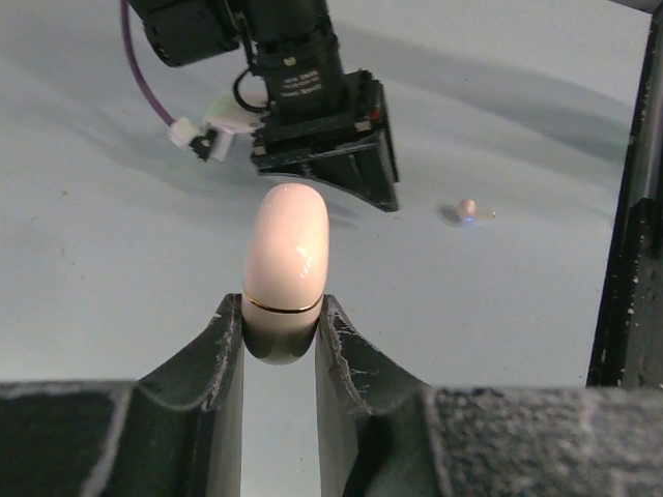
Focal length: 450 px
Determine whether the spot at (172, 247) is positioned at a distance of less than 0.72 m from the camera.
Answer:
yes
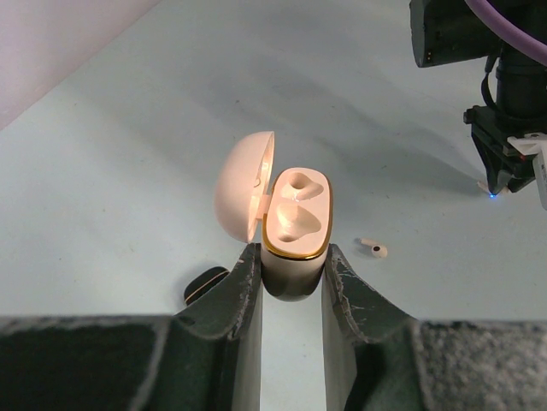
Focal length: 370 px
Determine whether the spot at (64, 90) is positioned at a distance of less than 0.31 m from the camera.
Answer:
no
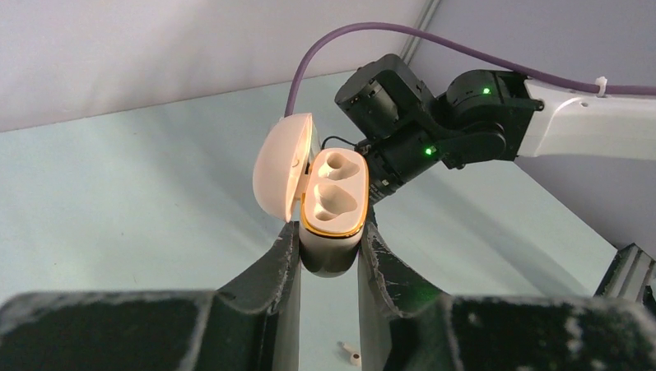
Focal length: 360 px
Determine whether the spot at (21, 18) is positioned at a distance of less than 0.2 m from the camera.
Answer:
no
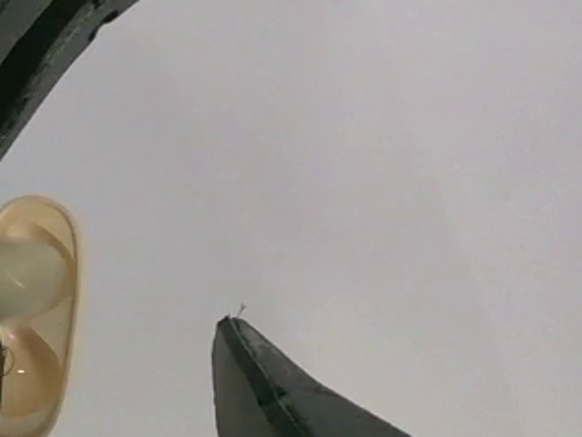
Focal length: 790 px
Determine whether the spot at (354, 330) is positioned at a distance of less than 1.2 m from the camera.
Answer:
yes
